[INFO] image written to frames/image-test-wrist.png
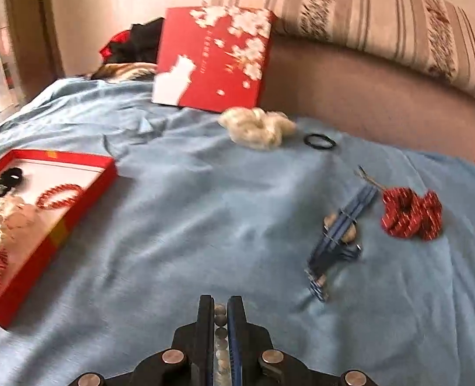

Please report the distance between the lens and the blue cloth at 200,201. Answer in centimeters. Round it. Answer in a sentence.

Seen from the camera, the blue cloth at 200,201 lies at a depth of 32 cm.

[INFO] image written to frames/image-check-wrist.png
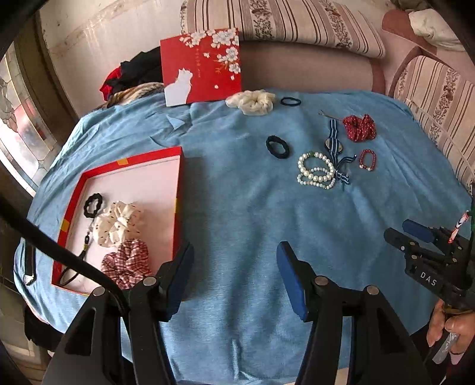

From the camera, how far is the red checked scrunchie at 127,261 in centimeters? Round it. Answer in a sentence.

The distance from the camera to the red checked scrunchie at 127,261 comes out to 18 cm.

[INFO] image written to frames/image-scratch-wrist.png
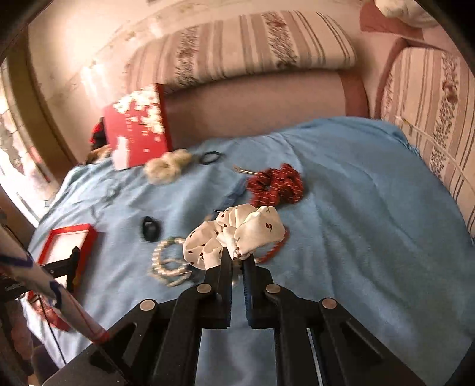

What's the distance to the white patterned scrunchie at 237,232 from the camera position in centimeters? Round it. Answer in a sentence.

In camera coordinates, the white patterned scrunchie at 237,232 has a depth of 11 cm.

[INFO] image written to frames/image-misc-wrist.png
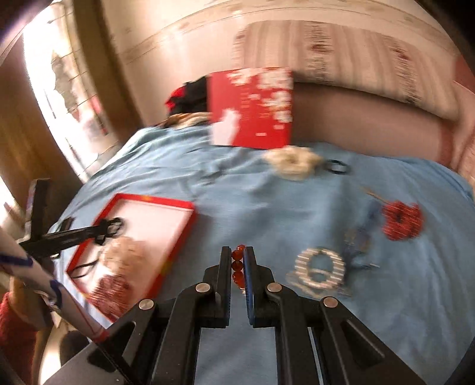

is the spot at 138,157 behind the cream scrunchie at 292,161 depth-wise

yes

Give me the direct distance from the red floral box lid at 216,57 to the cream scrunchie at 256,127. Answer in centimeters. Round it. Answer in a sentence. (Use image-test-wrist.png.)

A string stretched from the red floral box lid at 216,57 to the cream scrunchie at 256,127 would measure 19 cm.

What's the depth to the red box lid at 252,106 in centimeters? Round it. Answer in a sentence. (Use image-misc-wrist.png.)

The distance from the camera to the red box lid at 252,106 is 44 cm.

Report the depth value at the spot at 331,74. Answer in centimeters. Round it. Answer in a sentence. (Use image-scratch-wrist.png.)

The camera sees the spot at 331,74 at a depth of 37 cm.

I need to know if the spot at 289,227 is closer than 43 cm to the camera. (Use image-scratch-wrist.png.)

yes

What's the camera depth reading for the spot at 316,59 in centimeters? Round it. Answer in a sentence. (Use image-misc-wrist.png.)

Along the camera's viewing axis, the spot at 316,59 is 33 cm out.

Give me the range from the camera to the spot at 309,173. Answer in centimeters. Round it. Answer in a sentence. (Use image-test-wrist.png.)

Along the camera's viewing axis, the spot at 309,173 is 37 cm out.

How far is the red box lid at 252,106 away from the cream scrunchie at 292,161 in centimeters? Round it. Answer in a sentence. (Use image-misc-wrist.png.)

The segment joining the red box lid at 252,106 and the cream scrunchie at 292,161 has a length of 19 cm.

